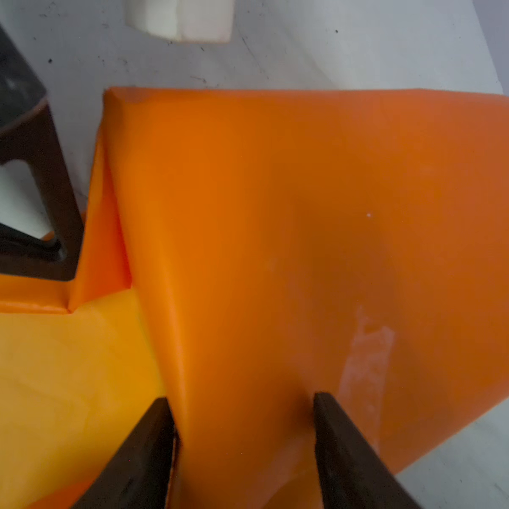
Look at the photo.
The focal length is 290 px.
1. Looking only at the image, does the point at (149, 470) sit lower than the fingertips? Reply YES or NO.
YES
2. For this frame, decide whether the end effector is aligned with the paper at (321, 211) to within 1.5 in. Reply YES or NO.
NO
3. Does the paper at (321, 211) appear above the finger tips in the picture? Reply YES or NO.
YES
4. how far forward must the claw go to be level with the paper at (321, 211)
33 mm
